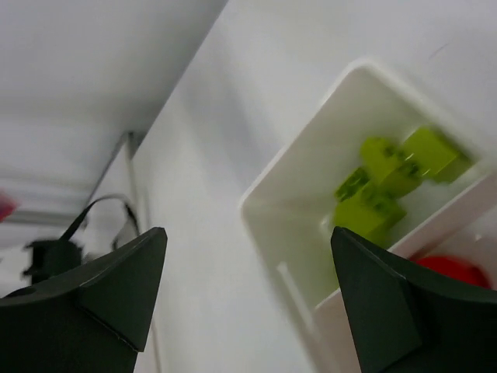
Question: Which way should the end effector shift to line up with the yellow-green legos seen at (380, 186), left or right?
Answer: right

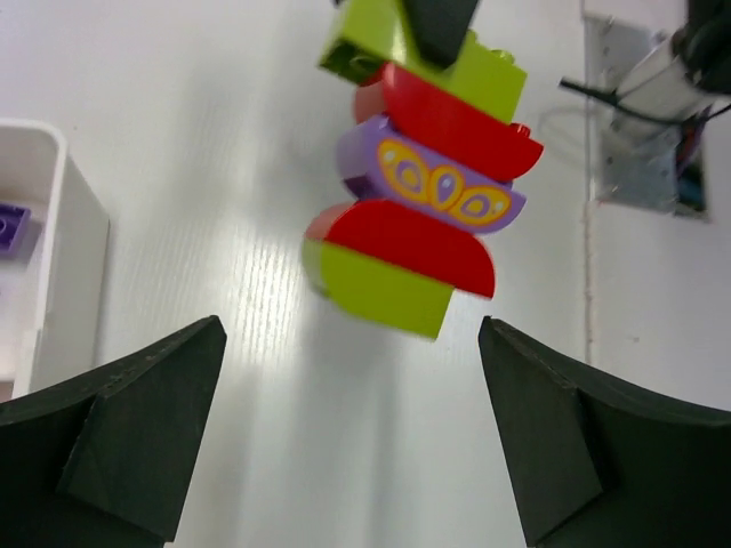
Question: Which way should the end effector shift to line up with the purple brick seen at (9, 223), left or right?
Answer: left

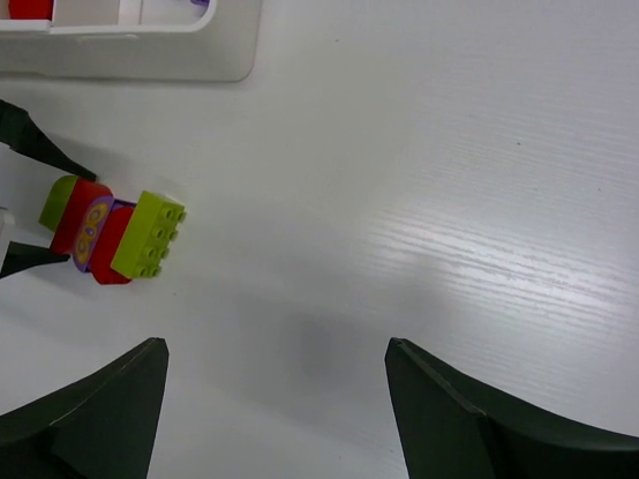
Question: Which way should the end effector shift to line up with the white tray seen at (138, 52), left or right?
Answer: left

